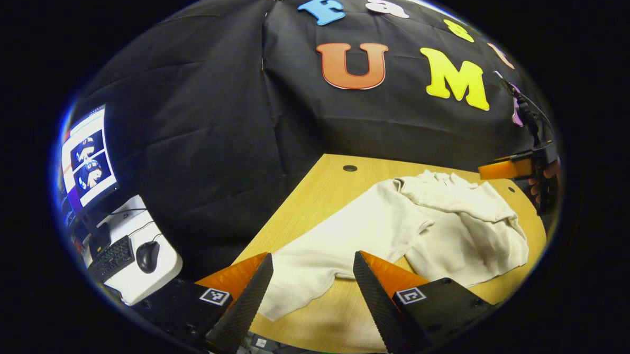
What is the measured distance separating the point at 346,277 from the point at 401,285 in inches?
6.74

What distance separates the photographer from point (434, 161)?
624mm

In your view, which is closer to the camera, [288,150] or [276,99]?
[276,99]

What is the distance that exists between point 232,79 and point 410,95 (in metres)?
0.739

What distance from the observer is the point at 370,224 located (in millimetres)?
312

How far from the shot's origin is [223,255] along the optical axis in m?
0.740

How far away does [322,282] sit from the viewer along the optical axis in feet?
0.673

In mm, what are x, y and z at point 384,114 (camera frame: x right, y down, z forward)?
(289, -300, 620)

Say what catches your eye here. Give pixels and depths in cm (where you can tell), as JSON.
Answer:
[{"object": "cream long-sleeved garment", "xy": [444, 230], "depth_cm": 25.3}, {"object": "monitor", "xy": [87, 161]}, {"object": "white side desk", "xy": [134, 269]}, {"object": "wooden table", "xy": [317, 203], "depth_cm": 41.7}]

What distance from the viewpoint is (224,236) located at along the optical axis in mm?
721

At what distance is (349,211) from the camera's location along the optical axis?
357 millimetres

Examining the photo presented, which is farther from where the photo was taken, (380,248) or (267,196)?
(267,196)

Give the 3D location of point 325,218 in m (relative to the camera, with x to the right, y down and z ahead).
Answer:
(0.023, 0.104, 0.363)

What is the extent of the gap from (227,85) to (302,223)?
0.673 metres

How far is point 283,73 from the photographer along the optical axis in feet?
2.049

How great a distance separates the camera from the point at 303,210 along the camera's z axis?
1.298 feet

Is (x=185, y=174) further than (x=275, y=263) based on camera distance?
Yes

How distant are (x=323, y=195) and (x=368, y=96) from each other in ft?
1.666
